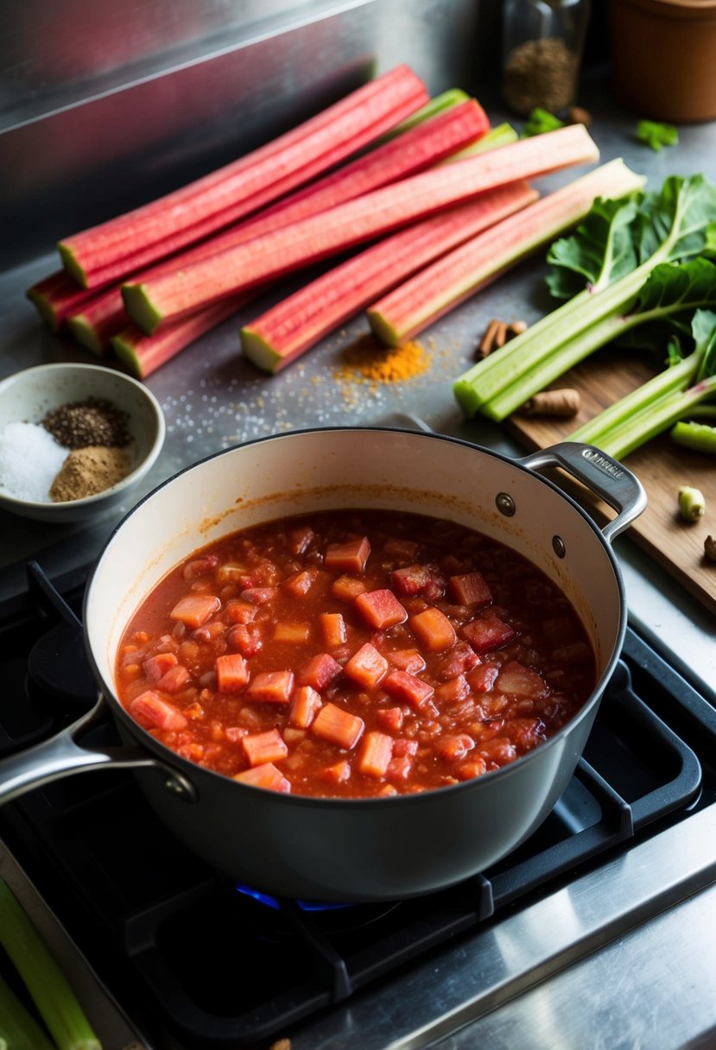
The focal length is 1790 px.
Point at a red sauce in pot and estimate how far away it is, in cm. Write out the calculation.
Position in the image: (355, 657)
Opposite edges: (120, 657), (590, 653)
Size in pixels = √((590 - 120)² + (657 - 653)²) = 470 px
Actual size ≈ 22.7 cm
Distance = focal length × actual size / size in pixels = 1790 × 22.7 / 470 = 86.5 cm
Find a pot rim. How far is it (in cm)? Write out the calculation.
Position in the image: (359, 803)
Opposite edges: (91, 665), (624, 614)
Size in pixels = √((624 - 91)² + (665 - 614)²) = 535 px
Actual size ≈ 22.1 cm
Distance = focal length × actual size / size in pixels = 1790 × 22.1 / 535 = 73.9 cm
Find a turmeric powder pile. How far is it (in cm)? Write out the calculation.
Position in the image: (381, 361)
Opposite edges: (338, 363), (432, 359)
Size in pixels = √((432 - 338)² + (363 - 359)²) = 94 px
Actual size ≈ 5.8 cm
Distance = focal length × actual size / size in pixels = 1790 × 5.8 / 94 = 110.4 cm
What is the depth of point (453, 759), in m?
0.818
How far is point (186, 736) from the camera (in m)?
0.827
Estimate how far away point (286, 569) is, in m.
0.909
